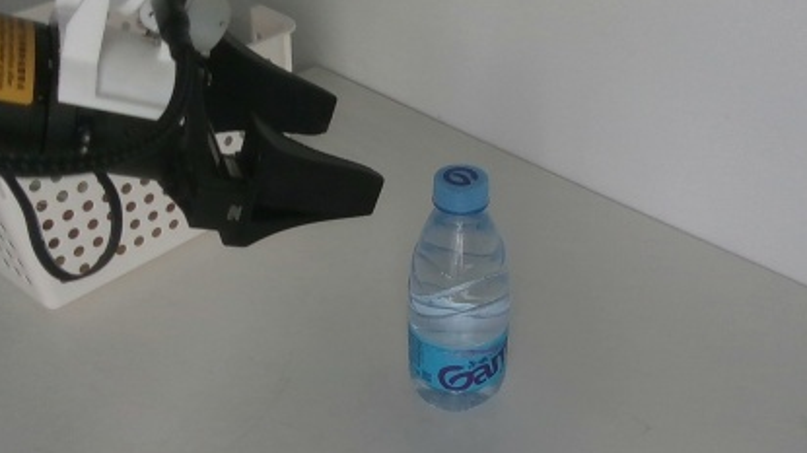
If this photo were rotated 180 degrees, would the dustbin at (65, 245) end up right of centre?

yes

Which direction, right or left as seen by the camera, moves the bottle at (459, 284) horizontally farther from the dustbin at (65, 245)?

right

